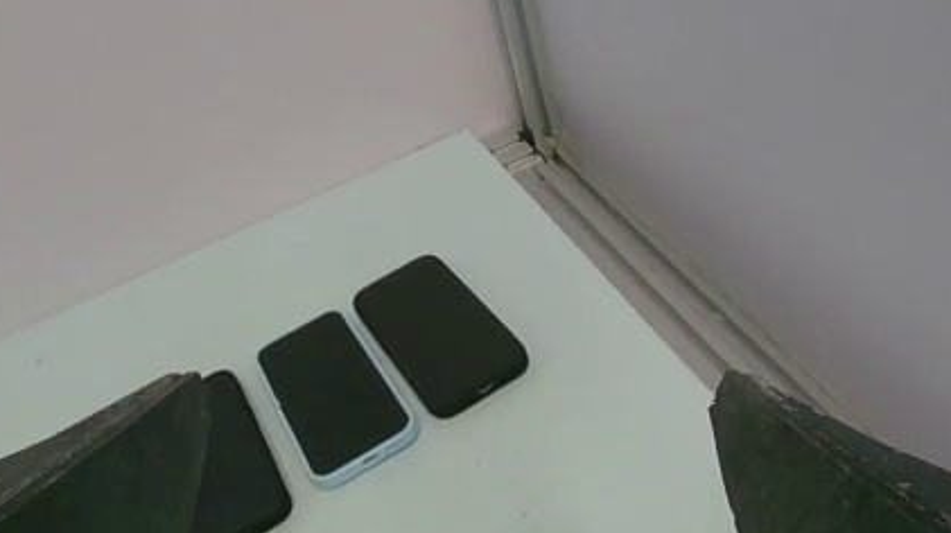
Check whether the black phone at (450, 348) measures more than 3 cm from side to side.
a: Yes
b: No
a: Yes
